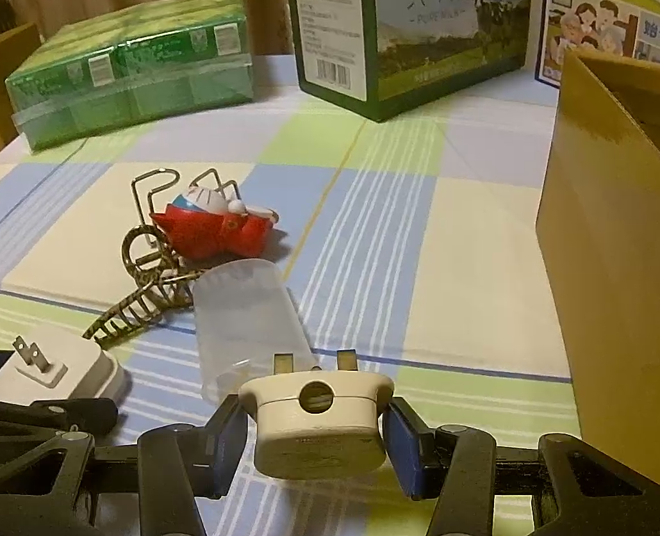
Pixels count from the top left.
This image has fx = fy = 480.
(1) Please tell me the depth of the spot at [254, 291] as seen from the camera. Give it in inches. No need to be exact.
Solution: It's about 10 inches away.
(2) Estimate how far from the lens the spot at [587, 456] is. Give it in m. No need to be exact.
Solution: That's 0.08 metres.
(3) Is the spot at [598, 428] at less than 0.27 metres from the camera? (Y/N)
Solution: Y.
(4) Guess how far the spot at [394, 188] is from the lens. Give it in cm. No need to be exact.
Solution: 35 centimetres or so.
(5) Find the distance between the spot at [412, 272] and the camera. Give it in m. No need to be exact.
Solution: It's 0.28 metres away.
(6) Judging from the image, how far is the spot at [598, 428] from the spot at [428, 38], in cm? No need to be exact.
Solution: Roughly 37 centimetres.
